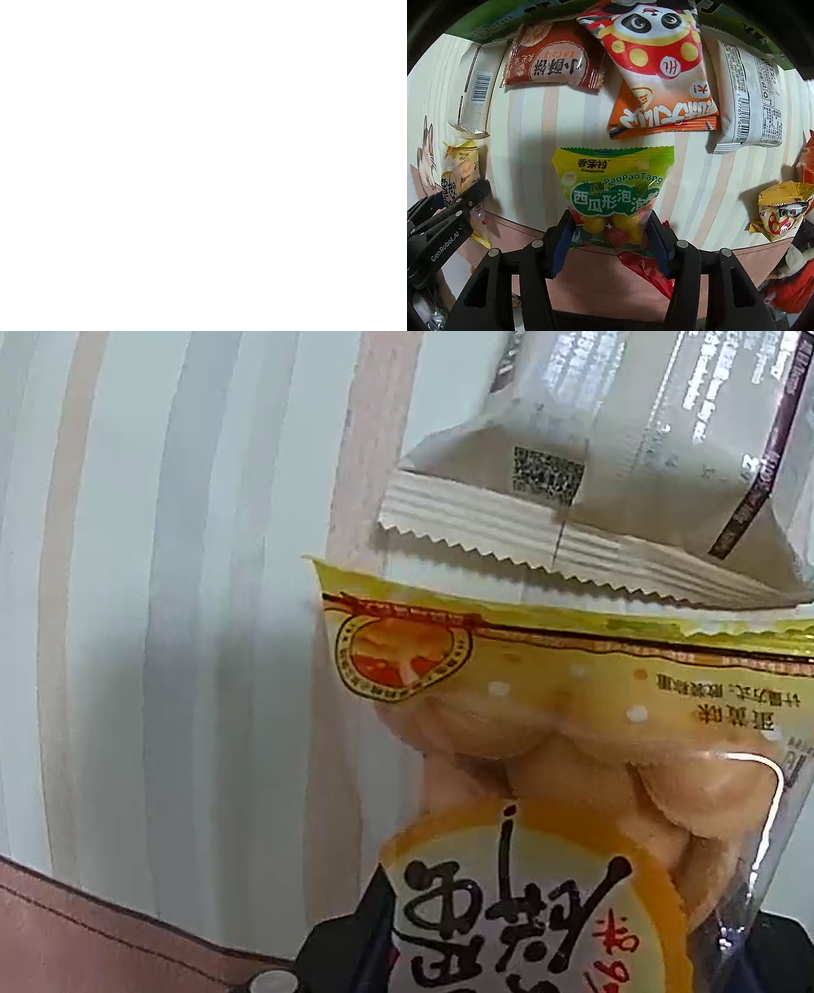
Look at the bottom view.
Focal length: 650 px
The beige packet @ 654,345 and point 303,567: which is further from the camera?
point 303,567
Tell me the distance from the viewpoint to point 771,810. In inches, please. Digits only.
2.8
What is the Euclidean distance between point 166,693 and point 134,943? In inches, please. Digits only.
2.9
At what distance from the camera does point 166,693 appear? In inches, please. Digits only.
5.6
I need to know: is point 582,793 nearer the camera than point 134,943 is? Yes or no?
Yes
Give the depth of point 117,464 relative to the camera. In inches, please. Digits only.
5.5
